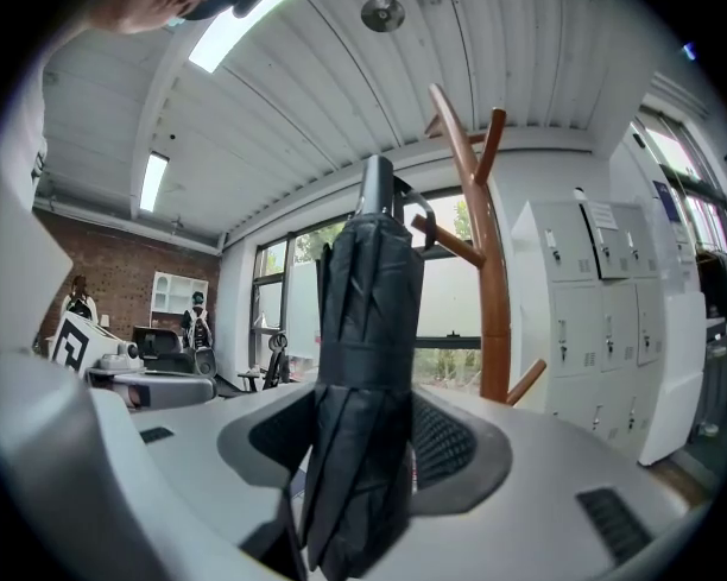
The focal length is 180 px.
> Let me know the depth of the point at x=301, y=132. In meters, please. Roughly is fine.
The camera is 1.33 meters from the point at x=301, y=132.
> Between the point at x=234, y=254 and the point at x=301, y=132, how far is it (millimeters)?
It comes to 2615 millimeters.
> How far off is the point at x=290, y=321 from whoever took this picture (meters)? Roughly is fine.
Estimated at 2.44 meters.
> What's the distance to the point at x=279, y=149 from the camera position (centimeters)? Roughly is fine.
About 148 centimeters from the camera.
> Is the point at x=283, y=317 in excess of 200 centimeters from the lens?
Yes.
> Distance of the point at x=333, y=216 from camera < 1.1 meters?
No.
